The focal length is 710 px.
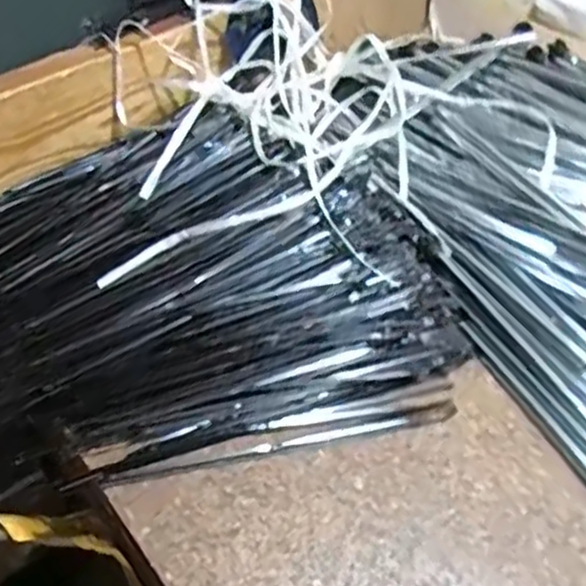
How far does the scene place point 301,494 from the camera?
46.4cm

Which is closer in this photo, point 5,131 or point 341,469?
point 341,469

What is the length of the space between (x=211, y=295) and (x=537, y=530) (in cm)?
26.6

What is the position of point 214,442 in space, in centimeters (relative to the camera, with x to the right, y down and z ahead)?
(-5.6, 10.6, 49.5)

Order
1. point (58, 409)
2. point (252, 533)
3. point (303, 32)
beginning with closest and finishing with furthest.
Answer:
point (252, 533)
point (58, 409)
point (303, 32)

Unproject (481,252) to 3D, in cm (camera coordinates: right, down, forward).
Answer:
(14.9, -3.1, 59.9)

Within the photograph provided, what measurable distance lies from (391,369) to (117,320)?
204 mm

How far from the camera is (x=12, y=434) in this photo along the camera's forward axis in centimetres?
48.1

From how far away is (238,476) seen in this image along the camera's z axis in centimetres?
47.3

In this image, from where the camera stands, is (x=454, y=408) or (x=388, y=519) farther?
(x=454, y=408)

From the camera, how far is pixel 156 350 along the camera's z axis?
505 mm

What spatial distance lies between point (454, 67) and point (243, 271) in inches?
13.58

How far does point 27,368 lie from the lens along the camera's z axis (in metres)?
0.50

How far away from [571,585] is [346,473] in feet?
0.48

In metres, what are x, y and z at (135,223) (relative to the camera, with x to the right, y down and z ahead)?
(-0.129, -0.055, 0.571)

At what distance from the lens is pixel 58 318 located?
1.710 ft

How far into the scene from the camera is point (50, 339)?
0.51 metres

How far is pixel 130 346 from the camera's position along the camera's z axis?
50.4cm

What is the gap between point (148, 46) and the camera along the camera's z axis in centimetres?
64.4

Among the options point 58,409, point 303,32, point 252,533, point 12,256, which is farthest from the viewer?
point 303,32

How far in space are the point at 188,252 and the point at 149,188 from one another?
3.18 inches

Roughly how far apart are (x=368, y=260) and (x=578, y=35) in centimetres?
41.0

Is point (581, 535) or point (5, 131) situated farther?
point (5, 131)
